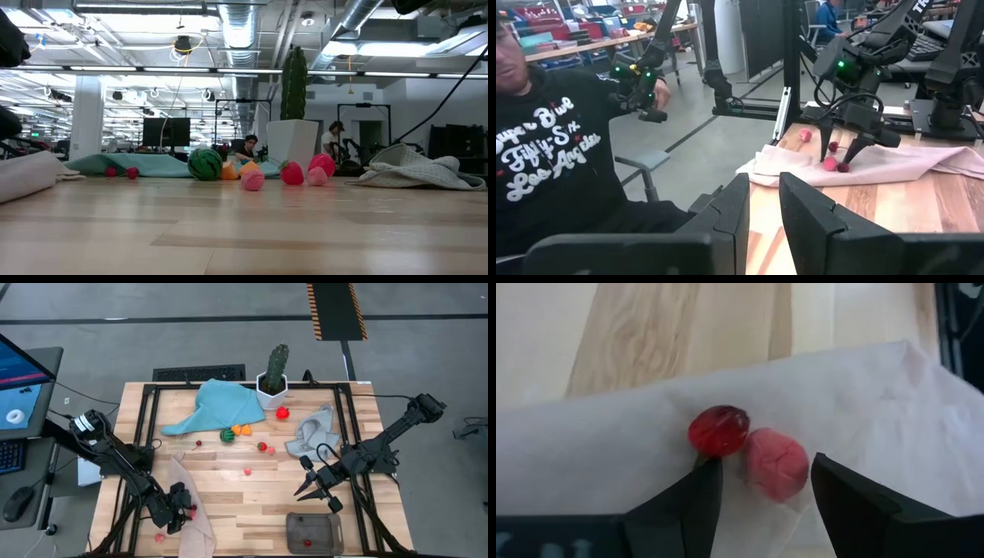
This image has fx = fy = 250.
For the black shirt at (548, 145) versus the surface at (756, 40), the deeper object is the surface at (756, 40).
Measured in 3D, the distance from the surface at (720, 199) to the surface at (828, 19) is 13 feet.
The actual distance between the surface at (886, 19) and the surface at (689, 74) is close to 16 feet.
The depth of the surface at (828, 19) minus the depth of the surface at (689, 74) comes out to -5 feet.
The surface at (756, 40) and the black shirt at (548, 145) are 11 feet apart.
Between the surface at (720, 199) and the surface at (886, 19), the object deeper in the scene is the surface at (886, 19).
